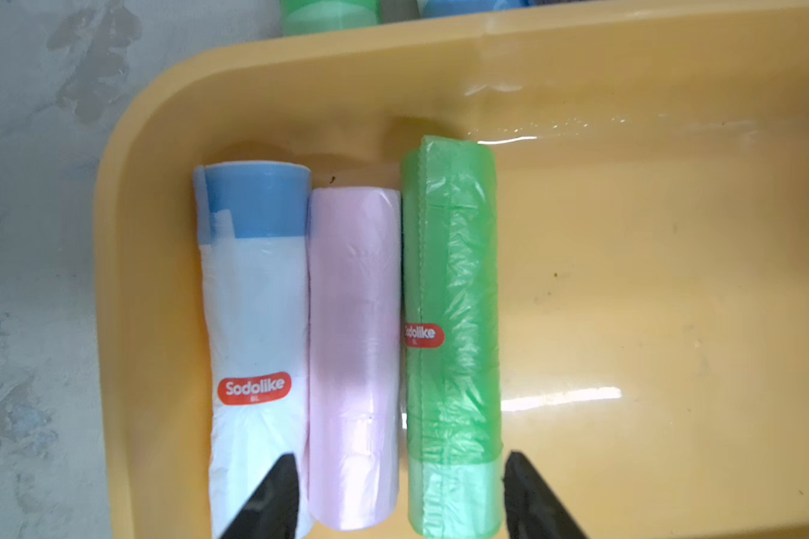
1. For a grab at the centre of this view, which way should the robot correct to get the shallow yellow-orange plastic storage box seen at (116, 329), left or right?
left
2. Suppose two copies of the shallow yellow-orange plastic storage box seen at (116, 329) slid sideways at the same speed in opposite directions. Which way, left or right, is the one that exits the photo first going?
left
